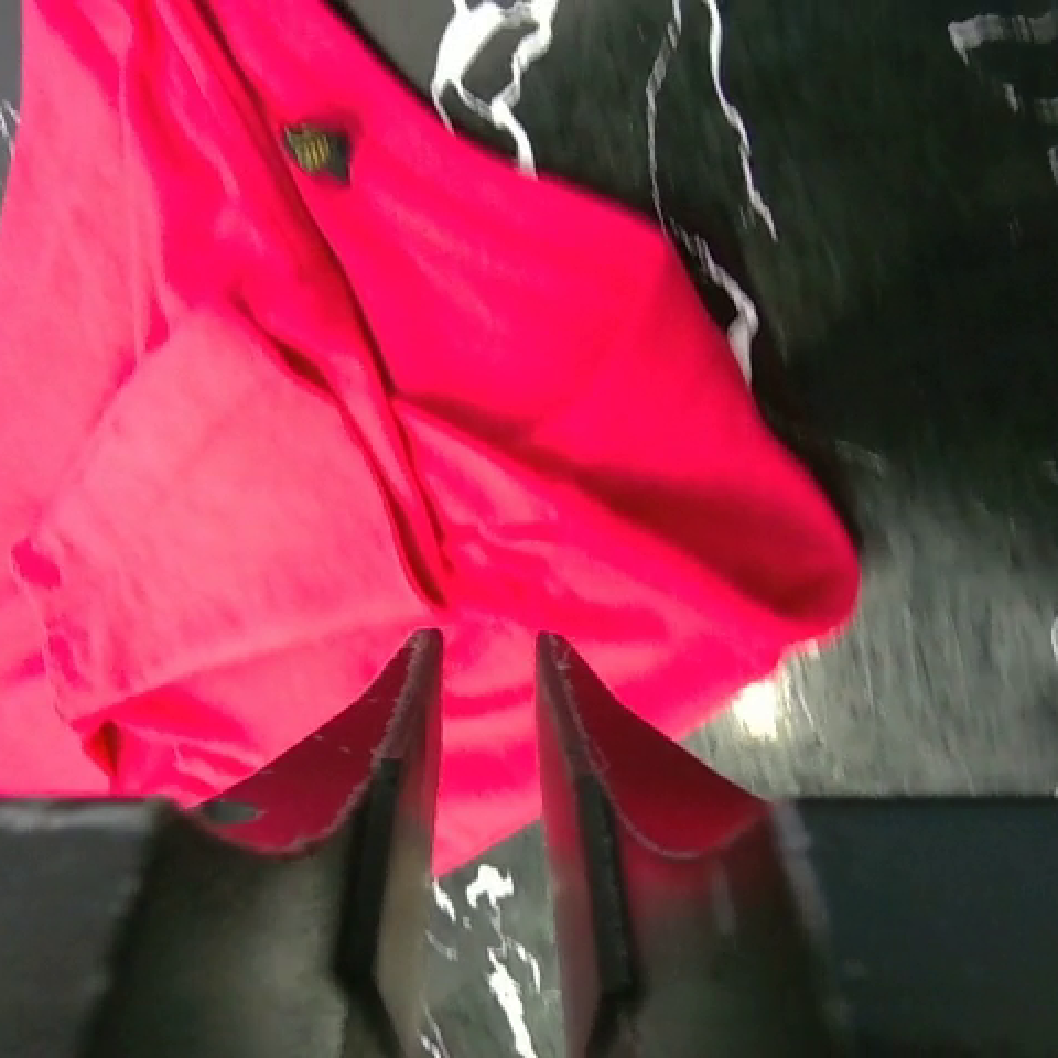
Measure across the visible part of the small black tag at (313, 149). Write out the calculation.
Real size: about 1.3 cm
Edge pixels: (286, 143), (348, 159)
Apparent size = sqrt((348 - 286)^2 + (159 - 143)^2) = 64 px
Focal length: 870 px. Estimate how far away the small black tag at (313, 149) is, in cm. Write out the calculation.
Distance = focal length * real size / apparent size = 870 * 1.3 / 64 = 17.7 cm
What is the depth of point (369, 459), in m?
0.201
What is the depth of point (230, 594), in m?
0.251
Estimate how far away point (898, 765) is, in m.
0.176
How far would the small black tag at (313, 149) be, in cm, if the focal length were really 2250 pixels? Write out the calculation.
Distance = focal length * real size / apparent size = 2250 * 1.3 / 64 = 45.7 cm
